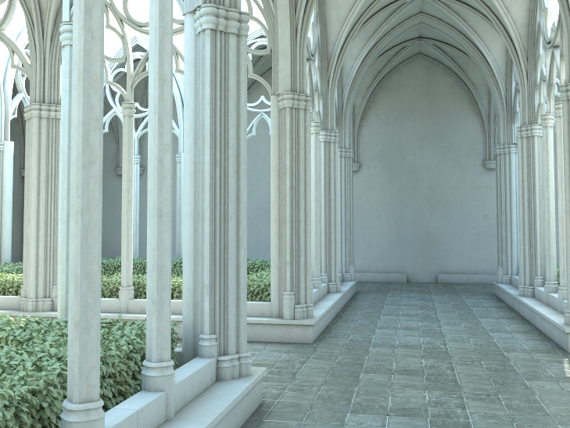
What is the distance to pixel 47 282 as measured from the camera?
12307 millimetres

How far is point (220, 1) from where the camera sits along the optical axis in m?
6.99

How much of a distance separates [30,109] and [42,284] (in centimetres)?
316

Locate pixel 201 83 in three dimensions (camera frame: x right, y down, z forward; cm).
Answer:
(-84, -131, 690)

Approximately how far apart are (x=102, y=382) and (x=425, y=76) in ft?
67.0

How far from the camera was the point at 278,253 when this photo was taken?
11551 millimetres

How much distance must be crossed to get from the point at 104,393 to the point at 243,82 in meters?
3.40

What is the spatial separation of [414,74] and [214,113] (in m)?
18.1

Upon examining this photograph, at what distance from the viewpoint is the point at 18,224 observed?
26003 millimetres

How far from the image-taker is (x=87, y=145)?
13.7 feet

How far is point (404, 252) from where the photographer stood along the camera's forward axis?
77.9 feet

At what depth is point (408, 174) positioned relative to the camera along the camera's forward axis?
23782mm

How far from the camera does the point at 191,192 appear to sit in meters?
7.03

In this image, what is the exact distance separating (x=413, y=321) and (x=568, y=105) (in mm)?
5190

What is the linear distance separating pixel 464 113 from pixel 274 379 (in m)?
17.1

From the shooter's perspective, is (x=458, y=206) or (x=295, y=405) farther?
(x=458, y=206)

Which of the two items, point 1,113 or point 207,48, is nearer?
point 207,48

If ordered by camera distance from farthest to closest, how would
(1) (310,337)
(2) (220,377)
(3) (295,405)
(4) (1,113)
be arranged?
(4) (1,113)
(1) (310,337)
(3) (295,405)
(2) (220,377)

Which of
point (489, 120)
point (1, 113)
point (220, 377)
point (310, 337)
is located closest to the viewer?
point (220, 377)

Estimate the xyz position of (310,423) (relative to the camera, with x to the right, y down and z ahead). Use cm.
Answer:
(24, 197, 663)

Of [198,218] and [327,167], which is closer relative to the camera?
[198,218]

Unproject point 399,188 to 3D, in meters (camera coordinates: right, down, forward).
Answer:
(3.89, -0.86, 23.82)

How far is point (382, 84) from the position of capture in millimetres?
23980
